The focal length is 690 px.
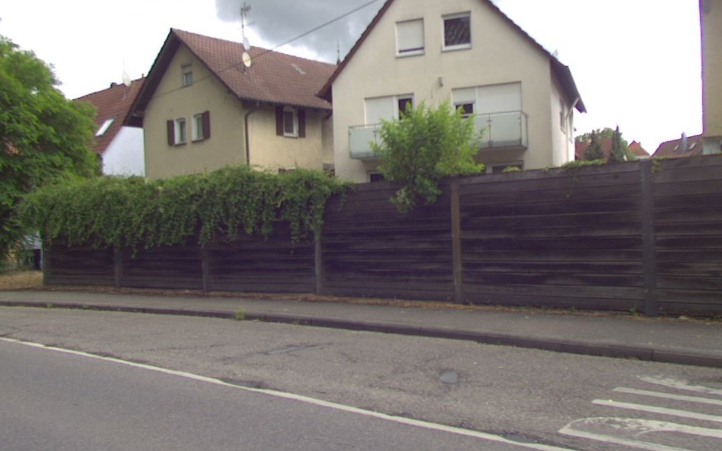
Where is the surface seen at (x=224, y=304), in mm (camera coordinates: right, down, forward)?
(-2528, 1410, 12815)

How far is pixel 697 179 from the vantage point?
28.9 ft

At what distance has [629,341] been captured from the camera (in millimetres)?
7558

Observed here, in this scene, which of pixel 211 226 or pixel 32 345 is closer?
pixel 32 345

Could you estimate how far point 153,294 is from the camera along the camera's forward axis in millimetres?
15115

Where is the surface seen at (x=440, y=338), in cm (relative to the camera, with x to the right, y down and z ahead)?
(102, 141, 894)

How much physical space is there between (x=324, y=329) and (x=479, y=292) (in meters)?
2.57

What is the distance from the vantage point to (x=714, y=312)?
8735 millimetres

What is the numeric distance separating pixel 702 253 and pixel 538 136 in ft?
50.7

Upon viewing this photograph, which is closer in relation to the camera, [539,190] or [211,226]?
[539,190]

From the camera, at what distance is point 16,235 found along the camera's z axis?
780 inches

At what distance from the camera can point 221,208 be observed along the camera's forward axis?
13.9m

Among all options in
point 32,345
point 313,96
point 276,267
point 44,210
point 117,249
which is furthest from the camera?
point 313,96

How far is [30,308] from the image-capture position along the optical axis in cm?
1431

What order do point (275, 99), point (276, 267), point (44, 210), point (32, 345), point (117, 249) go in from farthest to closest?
point (275, 99), point (44, 210), point (117, 249), point (276, 267), point (32, 345)

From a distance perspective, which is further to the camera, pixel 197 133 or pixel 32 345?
pixel 197 133

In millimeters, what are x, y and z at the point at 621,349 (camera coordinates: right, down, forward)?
(2807, 1299, 7475)

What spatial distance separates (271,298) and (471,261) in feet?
14.0

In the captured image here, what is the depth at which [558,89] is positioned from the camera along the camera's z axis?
26950mm

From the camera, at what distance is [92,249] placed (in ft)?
54.3

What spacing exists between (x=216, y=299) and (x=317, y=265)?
2.20m

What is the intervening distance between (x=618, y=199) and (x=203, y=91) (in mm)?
23682

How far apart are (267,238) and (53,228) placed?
6877 mm
